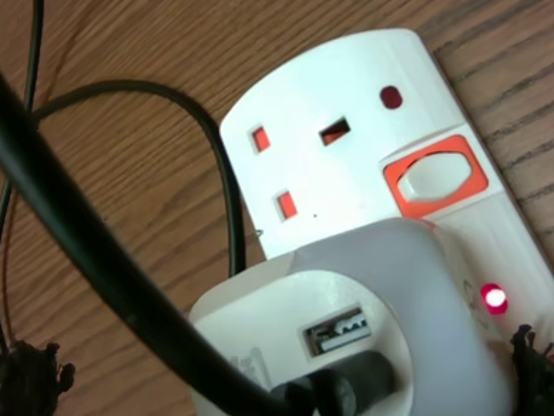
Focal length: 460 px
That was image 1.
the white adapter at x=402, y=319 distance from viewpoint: 3.2in
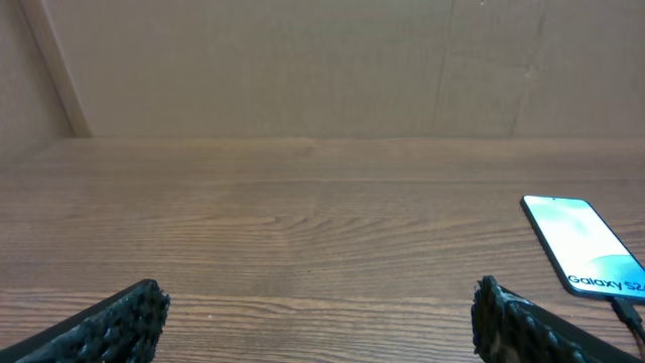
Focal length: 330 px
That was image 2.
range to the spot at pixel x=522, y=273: 12.5in
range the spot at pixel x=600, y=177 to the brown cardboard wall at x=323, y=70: 17.8in
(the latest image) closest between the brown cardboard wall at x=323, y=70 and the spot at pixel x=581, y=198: The spot at pixel x=581, y=198
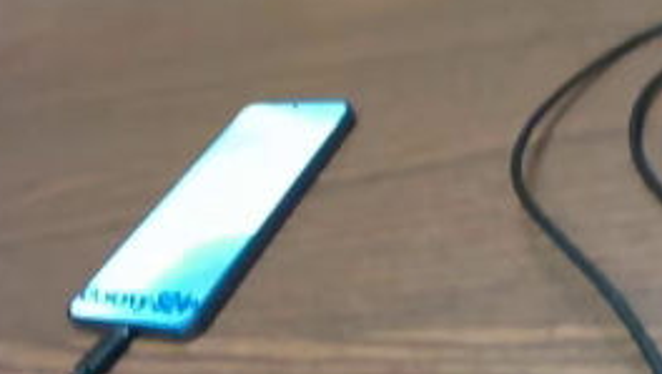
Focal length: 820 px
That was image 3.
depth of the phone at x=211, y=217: 16.2in
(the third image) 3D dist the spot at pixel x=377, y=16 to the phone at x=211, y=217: 8.1in
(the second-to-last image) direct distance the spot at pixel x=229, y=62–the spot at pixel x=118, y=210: 11.7in
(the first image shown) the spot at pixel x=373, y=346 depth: 3.2in
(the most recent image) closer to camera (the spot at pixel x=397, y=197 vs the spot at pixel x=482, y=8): The spot at pixel x=397, y=197
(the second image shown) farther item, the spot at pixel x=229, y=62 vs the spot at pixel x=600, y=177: The spot at pixel x=229, y=62
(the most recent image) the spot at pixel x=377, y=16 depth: 21.5in
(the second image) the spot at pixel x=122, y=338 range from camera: 3.1in
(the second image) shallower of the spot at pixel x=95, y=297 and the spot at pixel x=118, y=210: The spot at pixel x=95, y=297
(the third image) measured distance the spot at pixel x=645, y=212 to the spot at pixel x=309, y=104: 9.0in
